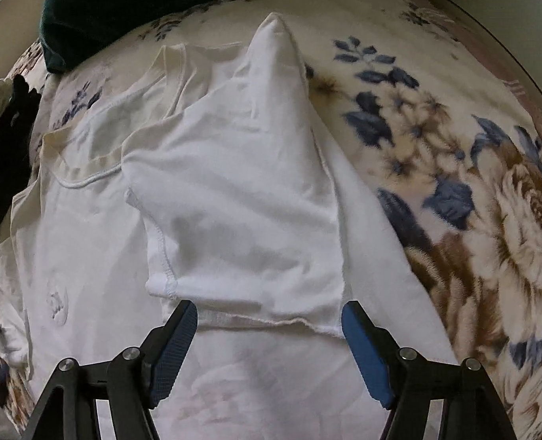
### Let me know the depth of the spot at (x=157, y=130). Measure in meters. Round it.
~0.17 m

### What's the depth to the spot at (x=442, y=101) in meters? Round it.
~0.19 m

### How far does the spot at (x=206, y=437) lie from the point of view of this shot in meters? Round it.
~0.11 m

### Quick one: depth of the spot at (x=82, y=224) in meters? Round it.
~0.17 m

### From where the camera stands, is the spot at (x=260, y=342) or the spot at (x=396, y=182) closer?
the spot at (x=260, y=342)

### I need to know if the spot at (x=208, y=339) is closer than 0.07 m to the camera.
nope

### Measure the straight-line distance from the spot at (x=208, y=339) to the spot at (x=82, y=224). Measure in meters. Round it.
~0.15 m

